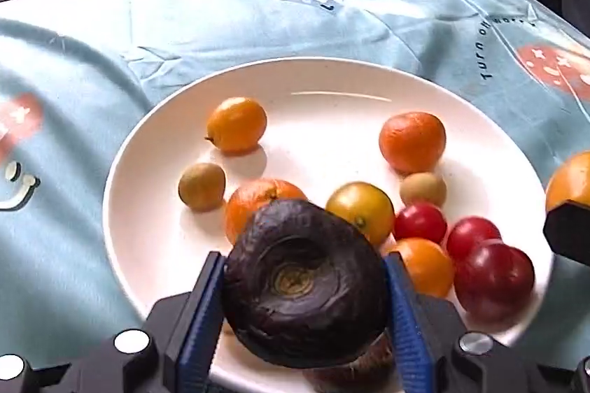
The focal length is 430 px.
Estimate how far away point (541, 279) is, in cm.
18.7
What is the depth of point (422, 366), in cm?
7.5
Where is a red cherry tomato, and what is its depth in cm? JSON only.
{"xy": [420, 220], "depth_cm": 21.8}
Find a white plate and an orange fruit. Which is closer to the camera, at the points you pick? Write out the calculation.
White plate: pixel (327, 107), depth ≈ 31.8 cm
Orange fruit: pixel (413, 138), depth ≈ 26.1 cm
Compare the depths: 26.1 < 31.8
Answer: orange fruit
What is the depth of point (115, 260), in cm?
18.3
